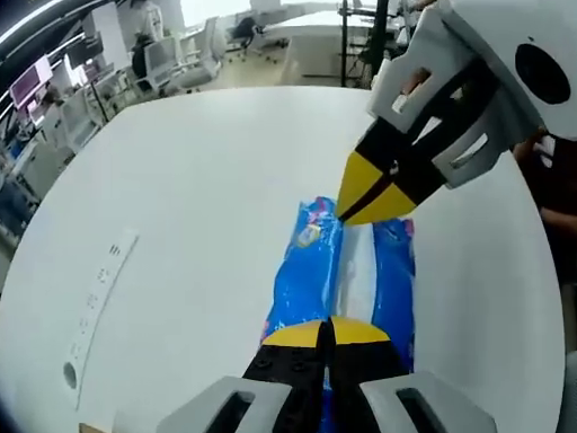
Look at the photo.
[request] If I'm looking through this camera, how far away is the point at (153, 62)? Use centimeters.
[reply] 184.3 centimeters.
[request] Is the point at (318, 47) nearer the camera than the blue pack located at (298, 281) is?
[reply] No.
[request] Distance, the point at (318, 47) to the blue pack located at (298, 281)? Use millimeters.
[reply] 2583 millimeters.
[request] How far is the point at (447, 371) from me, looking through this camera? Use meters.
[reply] 0.138 meters.
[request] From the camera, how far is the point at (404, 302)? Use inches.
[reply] 4.4 inches.
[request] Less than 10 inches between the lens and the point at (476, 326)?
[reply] Yes.
